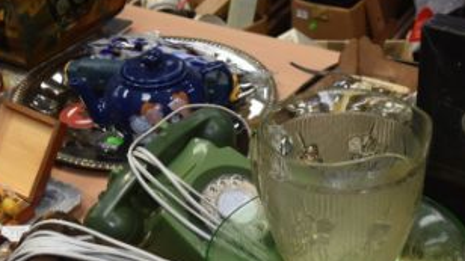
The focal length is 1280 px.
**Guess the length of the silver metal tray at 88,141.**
About 1.1 feet.

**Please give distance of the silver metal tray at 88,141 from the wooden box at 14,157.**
0.4 feet

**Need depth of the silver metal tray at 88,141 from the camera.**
I'd estimate 5.0 feet.

